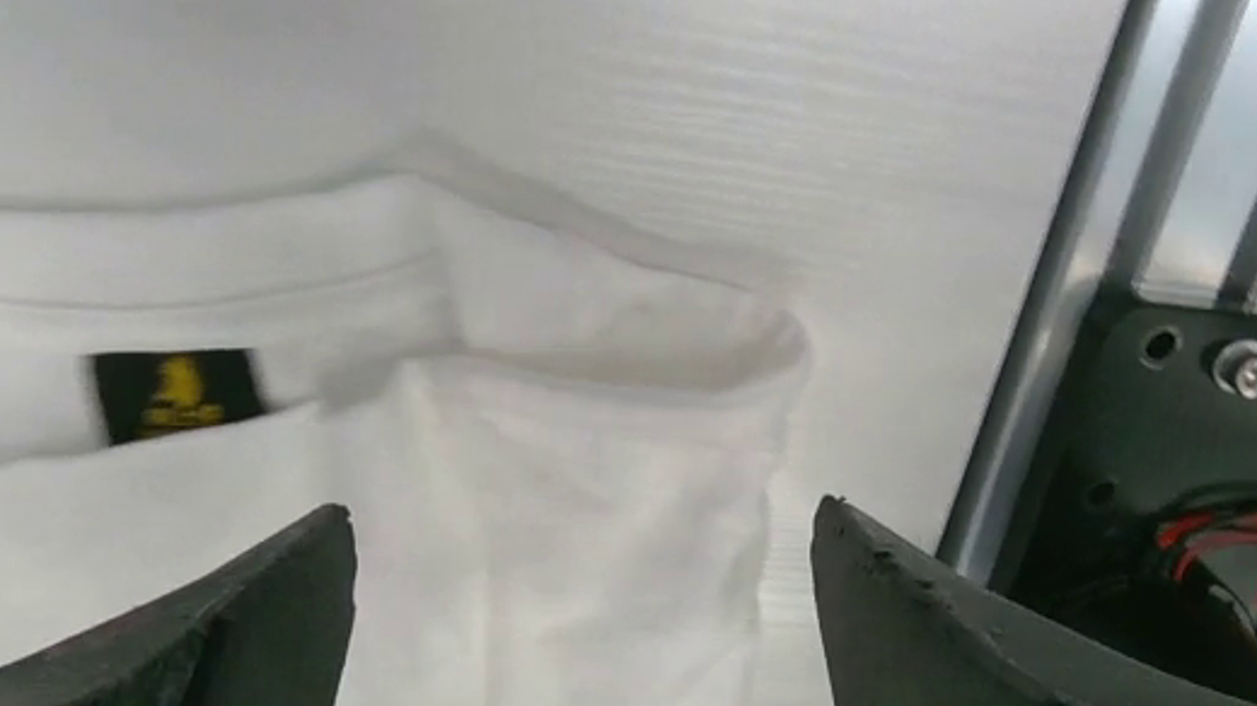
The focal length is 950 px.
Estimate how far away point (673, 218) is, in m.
0.210
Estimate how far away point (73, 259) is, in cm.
20.6
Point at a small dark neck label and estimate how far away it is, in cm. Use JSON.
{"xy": [180, 395], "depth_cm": 22.1}
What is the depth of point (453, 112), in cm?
19.8
